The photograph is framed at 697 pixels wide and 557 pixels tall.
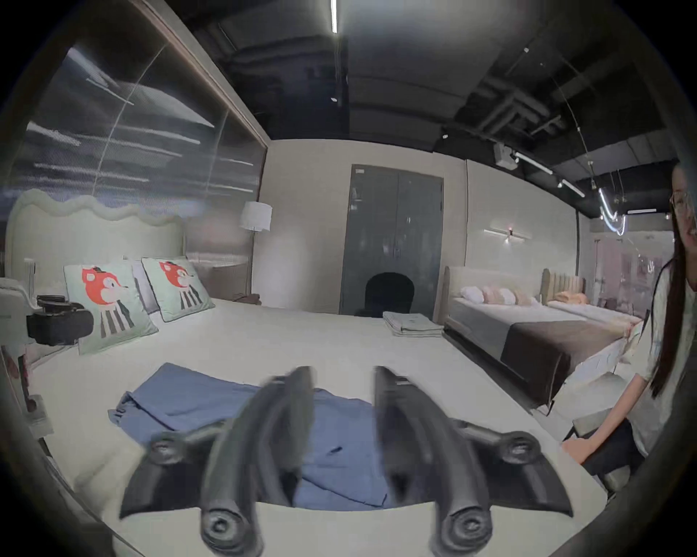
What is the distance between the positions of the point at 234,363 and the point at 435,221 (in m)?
3.061

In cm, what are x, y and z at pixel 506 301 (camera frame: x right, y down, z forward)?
(219.3, 30.6, 232.5)

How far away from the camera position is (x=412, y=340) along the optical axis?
988 mm

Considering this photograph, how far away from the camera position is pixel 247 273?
277.3 cm

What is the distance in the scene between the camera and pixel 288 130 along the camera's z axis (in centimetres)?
277.4

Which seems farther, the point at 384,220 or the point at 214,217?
the point at 384,220

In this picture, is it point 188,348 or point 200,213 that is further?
point 200,213

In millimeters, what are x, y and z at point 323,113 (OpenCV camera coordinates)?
(-423, -2770, 2706)

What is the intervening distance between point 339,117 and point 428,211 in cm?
211.2

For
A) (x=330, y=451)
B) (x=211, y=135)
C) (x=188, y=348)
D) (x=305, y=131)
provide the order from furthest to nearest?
(x=305, y=131)
(x=211, y=135)
(x=188, y=348)
(x=330, y=451)

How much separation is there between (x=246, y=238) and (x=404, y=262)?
231.2 cm

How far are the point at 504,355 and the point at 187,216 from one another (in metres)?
3.089

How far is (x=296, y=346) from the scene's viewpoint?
811 mm

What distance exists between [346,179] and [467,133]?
2483mm

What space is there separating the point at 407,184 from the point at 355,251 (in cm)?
129.5

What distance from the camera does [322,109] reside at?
269.1cm

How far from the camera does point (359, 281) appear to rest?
9.708 ft

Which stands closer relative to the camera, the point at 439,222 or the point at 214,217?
the point at 214,217

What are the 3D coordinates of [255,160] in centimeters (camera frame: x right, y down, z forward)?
(-136.7, -175.0, 252.0)

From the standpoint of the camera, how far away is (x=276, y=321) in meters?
1.102

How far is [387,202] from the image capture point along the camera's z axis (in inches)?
111.99

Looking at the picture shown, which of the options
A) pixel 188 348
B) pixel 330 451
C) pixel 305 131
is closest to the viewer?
pixel 330 451

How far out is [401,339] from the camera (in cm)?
98.6
